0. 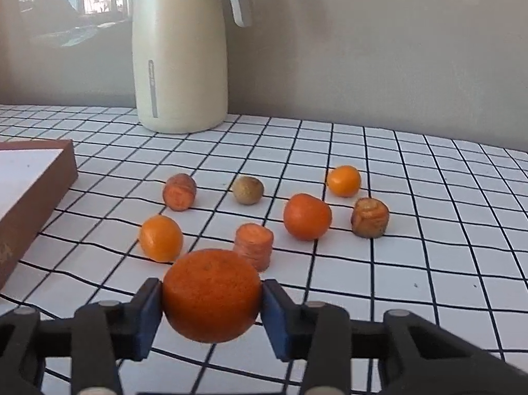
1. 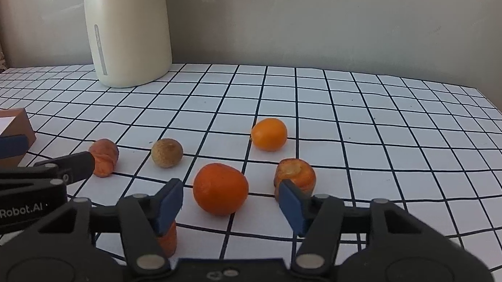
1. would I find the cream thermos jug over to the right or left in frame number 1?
left
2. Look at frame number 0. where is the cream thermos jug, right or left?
left
